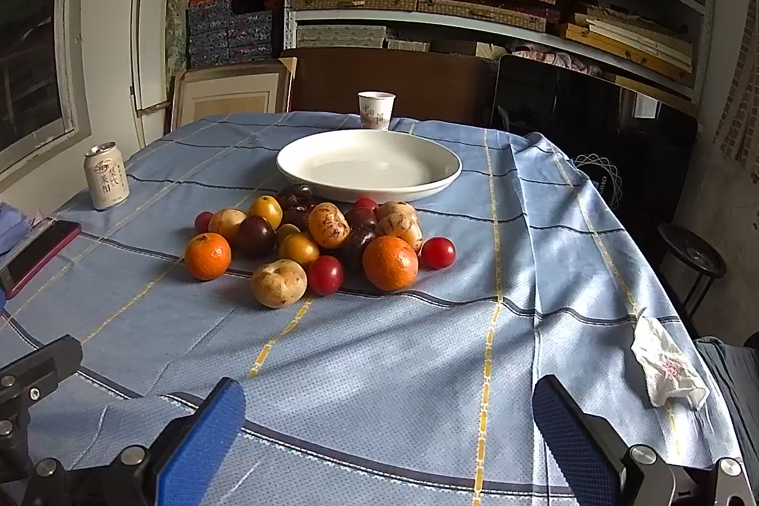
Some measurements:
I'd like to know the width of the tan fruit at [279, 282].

4.5 centimeters wide.

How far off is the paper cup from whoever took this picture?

It's about 63.0 centimeters away.

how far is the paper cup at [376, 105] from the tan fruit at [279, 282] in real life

roughly 49.7 centimeters

